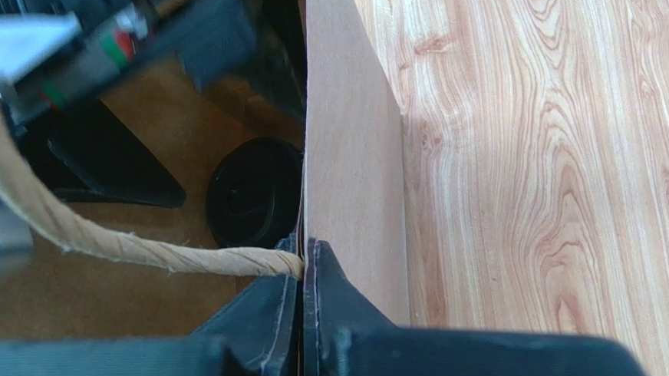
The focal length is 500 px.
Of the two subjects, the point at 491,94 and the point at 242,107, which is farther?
the point at 491,94

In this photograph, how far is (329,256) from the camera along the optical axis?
0.127 meters

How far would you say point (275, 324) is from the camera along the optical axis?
0.084 m

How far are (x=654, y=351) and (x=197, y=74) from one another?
37.4 cm

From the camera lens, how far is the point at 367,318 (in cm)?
8.8

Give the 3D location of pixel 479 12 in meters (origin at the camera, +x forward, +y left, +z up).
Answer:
(0.458, -0.130, 0.158)

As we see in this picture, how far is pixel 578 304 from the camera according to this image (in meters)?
0.375

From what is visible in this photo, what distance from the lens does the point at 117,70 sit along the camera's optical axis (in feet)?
0.420

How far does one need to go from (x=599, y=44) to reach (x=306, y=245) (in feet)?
1.297

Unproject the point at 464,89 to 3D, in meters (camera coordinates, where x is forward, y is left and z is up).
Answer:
(0.441, -0.112, 0.086)

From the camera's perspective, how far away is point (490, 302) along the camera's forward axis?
38.8 centimetres

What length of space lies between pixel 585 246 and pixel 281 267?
338 millimetres

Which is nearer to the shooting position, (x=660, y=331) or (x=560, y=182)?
(x=660, y=331)

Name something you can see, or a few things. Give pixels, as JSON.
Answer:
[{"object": "twisted twine handle", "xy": [185, 257]}]

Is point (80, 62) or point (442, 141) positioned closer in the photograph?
point (80, 62)

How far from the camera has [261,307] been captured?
92 millimetres

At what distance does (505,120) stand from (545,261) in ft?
0.393

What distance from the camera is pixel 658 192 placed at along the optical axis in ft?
1.264
